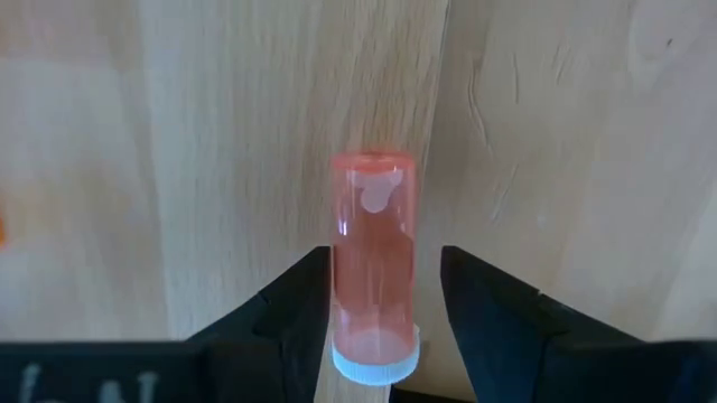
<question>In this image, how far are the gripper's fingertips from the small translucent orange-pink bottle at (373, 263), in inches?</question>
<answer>approximately 0.3 inches</answer>
